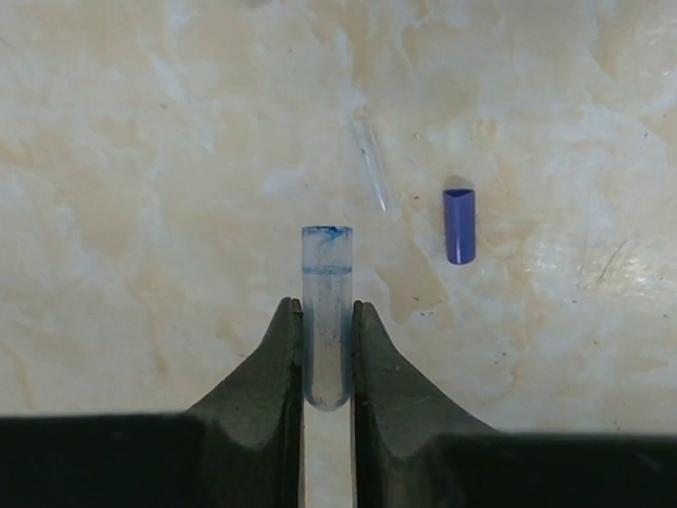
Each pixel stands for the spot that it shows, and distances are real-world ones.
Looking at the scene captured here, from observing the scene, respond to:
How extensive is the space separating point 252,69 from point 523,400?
0.19 m

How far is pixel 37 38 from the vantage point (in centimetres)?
27.9

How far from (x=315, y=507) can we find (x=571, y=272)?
21.2 cm

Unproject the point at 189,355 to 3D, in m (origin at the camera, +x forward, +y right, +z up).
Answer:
(0.327, -0.087, -0.059)

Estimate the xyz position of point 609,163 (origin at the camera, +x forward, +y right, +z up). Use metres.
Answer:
(0.211, 0.101, 0.034)

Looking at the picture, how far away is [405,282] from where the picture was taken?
0.26 metres

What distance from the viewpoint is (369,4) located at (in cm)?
21.8

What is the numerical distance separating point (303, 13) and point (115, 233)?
0.16 m

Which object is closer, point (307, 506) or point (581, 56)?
point (581, 56)

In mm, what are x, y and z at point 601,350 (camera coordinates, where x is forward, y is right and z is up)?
(241, 112, -41)

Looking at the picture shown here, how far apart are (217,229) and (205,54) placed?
0.279 feet

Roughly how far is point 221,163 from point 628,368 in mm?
204

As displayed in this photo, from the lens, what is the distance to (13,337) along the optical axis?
0.38 meters

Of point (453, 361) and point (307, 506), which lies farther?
point (307, 506)

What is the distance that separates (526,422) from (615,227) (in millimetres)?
103

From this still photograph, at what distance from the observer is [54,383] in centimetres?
38.4

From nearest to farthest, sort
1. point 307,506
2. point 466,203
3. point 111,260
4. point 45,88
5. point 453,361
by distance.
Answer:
point 466,203 < point 453,361 < point 45,88 < point 111,260 < point 307,506

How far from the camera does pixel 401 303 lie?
0.27m

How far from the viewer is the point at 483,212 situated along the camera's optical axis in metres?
0.23

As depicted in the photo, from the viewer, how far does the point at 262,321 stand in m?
0.30

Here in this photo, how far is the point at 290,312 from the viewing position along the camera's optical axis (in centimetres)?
13.0

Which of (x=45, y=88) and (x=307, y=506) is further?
(x=307, y=506)

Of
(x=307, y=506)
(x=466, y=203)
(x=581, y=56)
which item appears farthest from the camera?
(x=307, y=506)
